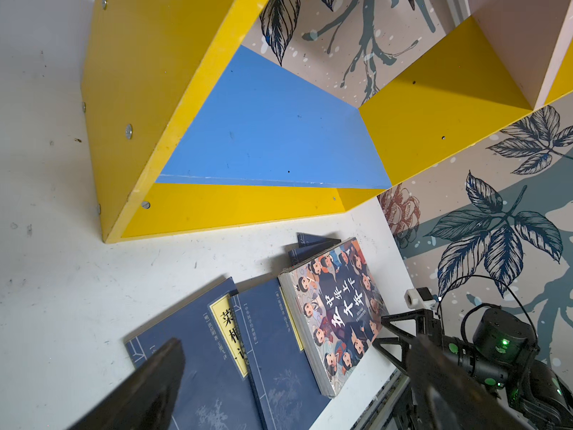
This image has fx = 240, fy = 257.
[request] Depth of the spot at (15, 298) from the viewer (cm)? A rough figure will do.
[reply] Approx. 21 cm
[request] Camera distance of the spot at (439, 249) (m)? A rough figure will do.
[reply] Approx. 0.75 m
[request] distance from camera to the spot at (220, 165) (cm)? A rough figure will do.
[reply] Approx. 23 cm
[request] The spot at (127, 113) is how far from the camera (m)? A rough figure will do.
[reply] Approx. 0.19 m
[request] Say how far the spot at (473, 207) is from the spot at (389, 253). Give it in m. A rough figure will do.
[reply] Approx. 0.27 m
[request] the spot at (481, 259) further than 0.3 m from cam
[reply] Yes
